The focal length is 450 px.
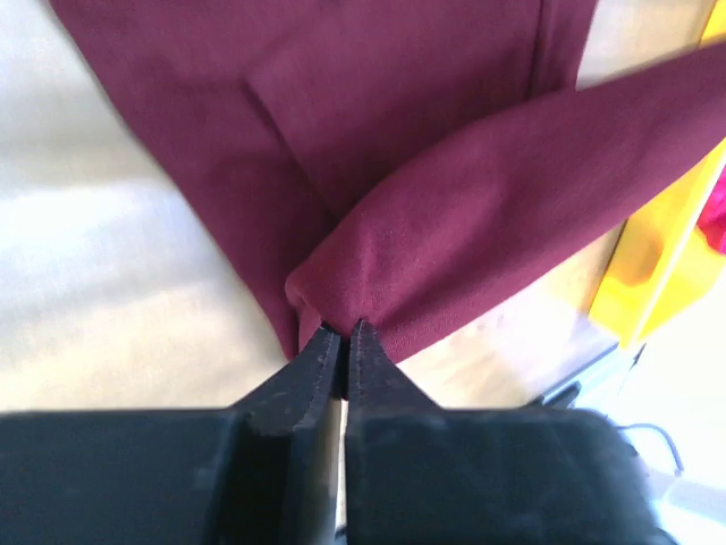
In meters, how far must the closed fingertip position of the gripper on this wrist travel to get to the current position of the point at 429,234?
0.045

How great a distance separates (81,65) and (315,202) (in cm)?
11.0

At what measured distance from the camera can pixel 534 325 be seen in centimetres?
46.5

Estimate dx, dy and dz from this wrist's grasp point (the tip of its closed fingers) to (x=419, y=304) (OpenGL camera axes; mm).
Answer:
(25, 7, -11)

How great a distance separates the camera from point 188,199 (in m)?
0.188

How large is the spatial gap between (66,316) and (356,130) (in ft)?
0.505

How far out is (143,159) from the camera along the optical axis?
0.171 metres

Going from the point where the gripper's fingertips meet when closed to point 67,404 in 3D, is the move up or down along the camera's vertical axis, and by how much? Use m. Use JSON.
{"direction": "down", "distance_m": 0.041}

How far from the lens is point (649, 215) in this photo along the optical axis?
0.449m

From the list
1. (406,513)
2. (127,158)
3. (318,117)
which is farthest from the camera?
(318,117)

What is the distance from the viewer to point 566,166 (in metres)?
0.179

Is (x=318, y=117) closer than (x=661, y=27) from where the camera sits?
Yes

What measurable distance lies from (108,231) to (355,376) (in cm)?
13.6

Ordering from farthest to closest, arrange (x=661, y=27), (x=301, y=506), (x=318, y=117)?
(x=661, y=27)
(x=318, y=117)
(x=301, y=506)

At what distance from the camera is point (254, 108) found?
18.8cm

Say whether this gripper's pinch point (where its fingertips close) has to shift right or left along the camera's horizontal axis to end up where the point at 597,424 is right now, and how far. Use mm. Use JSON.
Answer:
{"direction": "right", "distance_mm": 24}

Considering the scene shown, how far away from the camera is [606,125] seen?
181 mm

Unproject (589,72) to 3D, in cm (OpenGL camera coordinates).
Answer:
(15.8, 14.6, -31.1)

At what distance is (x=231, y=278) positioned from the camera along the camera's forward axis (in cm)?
22.1

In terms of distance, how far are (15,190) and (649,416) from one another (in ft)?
3.239

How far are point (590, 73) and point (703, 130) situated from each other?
158 millimetres

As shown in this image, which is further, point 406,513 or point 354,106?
point 354,106

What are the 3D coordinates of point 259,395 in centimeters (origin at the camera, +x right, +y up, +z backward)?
(-2.0, -2.2, -8.4)

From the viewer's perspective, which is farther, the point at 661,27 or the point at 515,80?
the point at 661,27

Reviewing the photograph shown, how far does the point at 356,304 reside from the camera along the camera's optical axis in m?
0.140

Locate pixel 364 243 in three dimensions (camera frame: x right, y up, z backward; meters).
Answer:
(0.000, 0.012, -0.151)

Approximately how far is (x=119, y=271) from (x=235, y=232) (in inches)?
2.02
